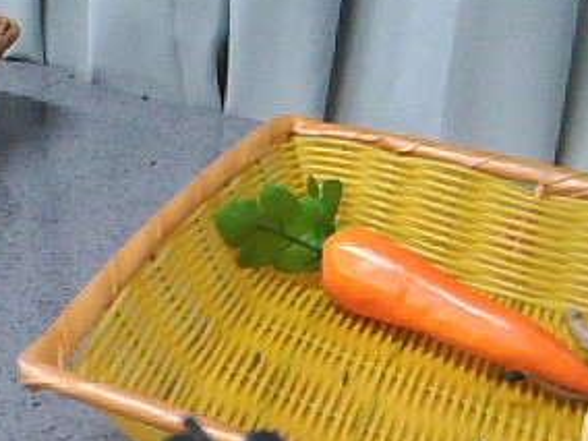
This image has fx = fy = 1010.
Check whether the distance from the camera to the surface at column 562, row 361 is below 24 cm. True or false?
false

Check whether the distance from the camera to the surface at column 528, row 168 is below 20 cm. True or false?
false

Check whether the distance from the camera to the surface at column 263, row 317 is below 30 cm. True or false?
false

Check whether the distance from the camera to the surface at column 313, row 381 is below 25 cm. True or false?
false

Check whether the distance from the camera to the surface at column 230, row 247 is below 70 cm. True or false?
true

Check whether the distance from the camera to the surface at column 255, row 392 is below 26 cm. True or false?
false

I want to know how far the surface at column 131, row 216 is from the camera. [cm] Number only.
60.9

Say how far the surface at column 528, row 168 is from the surface at column 230, row 247. [cm] Number only.
16.9

